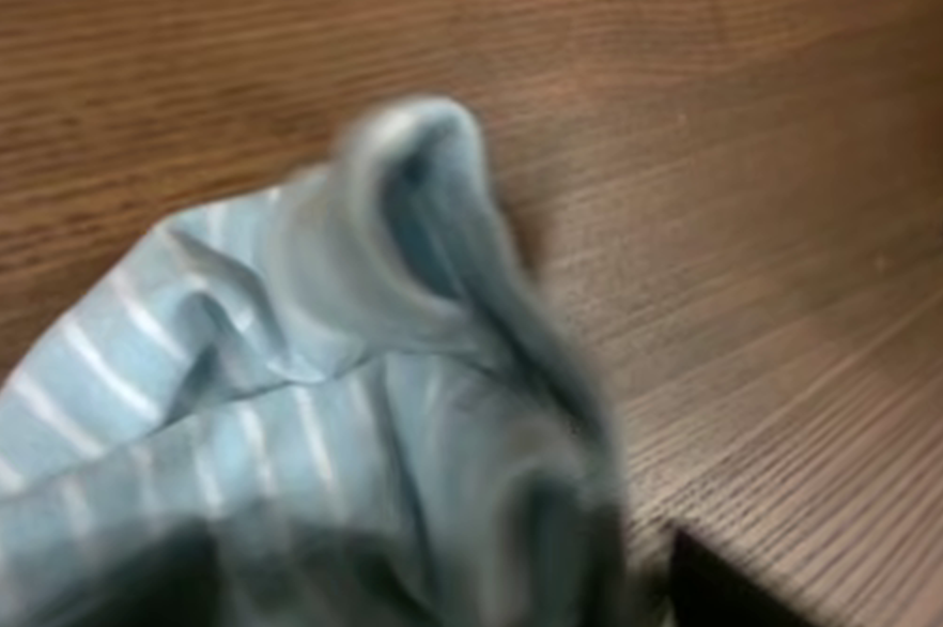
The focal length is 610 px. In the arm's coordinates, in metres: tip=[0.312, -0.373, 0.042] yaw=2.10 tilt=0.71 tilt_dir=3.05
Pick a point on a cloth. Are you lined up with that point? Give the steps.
Cloth: pixel (278, 474)
Where the gripper would land if lowered vertically: (355, 505)
Gap right in the picture ≈ -0.017 m
Gap up in the picture ≈ 0.008 m
Picture right, in the arm's axes = (cos(yaw), sin(yaw)) = (cos(2.10), sin(2.10)) = (-0.505, 0.863)
Picture up, in the arm's axes = (-sin(yaw), cos(yaw)) = (-0.863, -0.505)
Move = gap right × picture right + gap up × picture up = -0.017 × (-0.505, 0.863) + 0.008 × (-0.863, -0.505) = (0.002, -0.019) m
Target = tip + move = (0.312, -0.373) + (0.002, -0.019) = (0.314, -0.392) m
Length of the move = √(0.002² + (-0.019)²) = 0.019 m
Lined up (within 0.02 m)? 0.019 < 0.02, so yes
